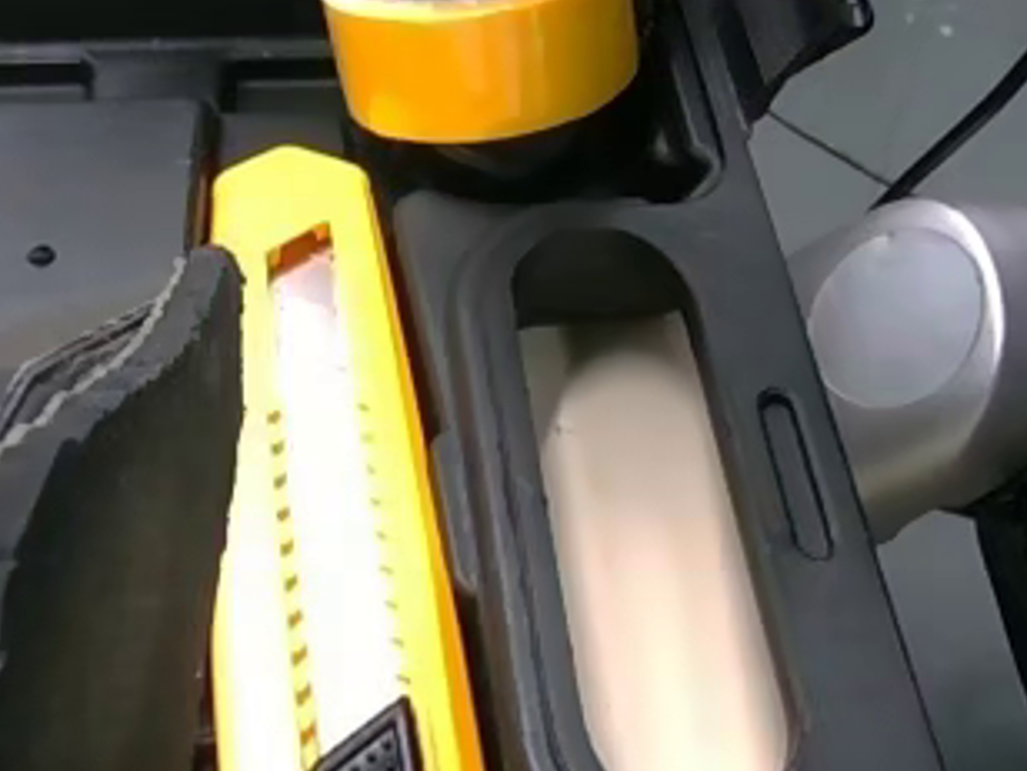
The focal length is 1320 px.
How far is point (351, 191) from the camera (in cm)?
20.4
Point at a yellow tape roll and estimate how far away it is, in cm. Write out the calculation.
Location: (448, 58)
Endpoints: (335, 51), (633, 11)
Apparent size = sqrt((633 - 335)**2 + (51 - 11)**2) = 301 px
Real size ~ 4.5 cm
Distance = focal length * real size / apparent size = 1320 * 4.5 / 301 = 19.7 cm
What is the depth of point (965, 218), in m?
0.371
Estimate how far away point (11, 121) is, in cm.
20.6
